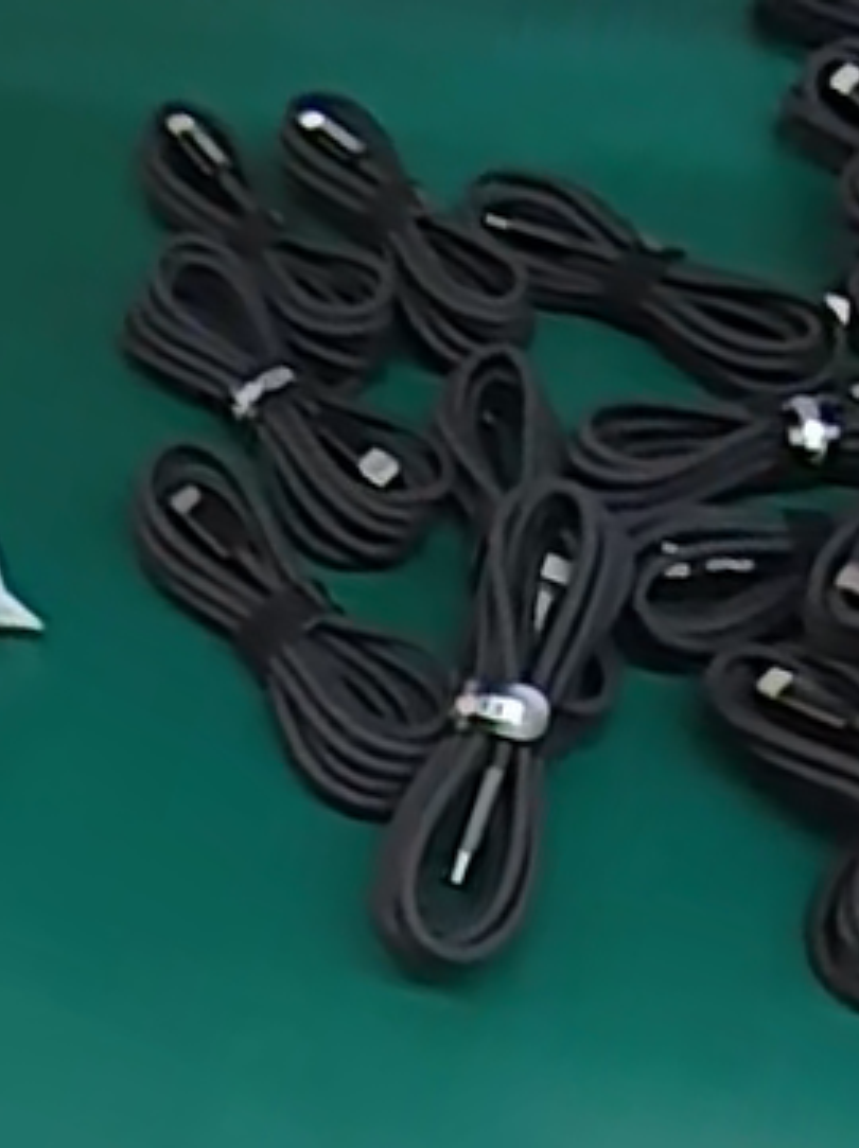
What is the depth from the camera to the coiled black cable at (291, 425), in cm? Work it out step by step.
Edges: (146, 281), (419, 543)
Physical size across the view: about 9.8 cm
Apparent size = sqrt((419 - 146)^2 + (543 - 281)^2) = 378 px
Focal length: about 1920 px
Depth = focal length * physical size / apparent size = 1920 * 9.8 / 378 = 49.8 cm
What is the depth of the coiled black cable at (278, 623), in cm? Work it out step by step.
Edges: (135, 493), (419, 769)
Physical size across the view: about 9.4 cm
Apparent size = sqrt((419 - 135)^2 + (769 - 493)^2) = 396 px
Depth = focal length * physical size / apparent size = 1920 * 9.4 / 396 = 45.6 cm
